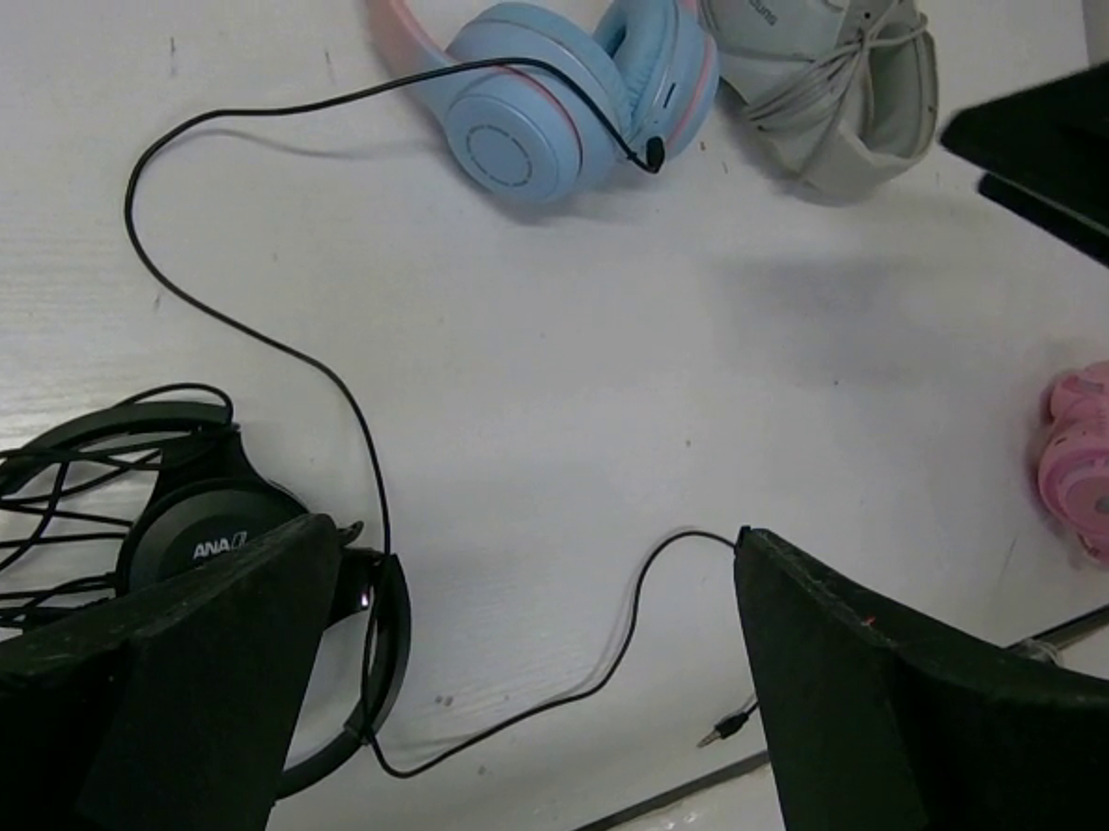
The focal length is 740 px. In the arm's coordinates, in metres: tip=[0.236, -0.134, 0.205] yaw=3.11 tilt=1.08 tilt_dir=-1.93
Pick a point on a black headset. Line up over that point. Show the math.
Black headset: pixel (211, 503)
Spot straight below the gripper: (316, 532)
Gap right in the picture: about -0.048 m
Gap up in the picture: about 0.009 m
Picture right, in the arm's axes = (cos(yaw), sin(yaw)) = (cos(3.11), sin(3.11)) = (-1.000, 0.032)
Picture up, in the arm's axes = (-sin(yaw), cos(yaw)) = (-0.032, -1.000)
Move = gap right * picture right + gap up * picture up = -0.048 * (-1.000, 0.032) + 0.009 * (-0.032, -1.000) = (0.048, -0.011) m
Goal = tip + move = (0.236, -0.134) + (0.048, -0.011) = (0.284, -0.145) m
Length of the move = sqrt(0.048^2 + (-0.011)^2) = 0.049 m
Lined up already (within 0.02 m)? 0.049 >= 0.02, so no
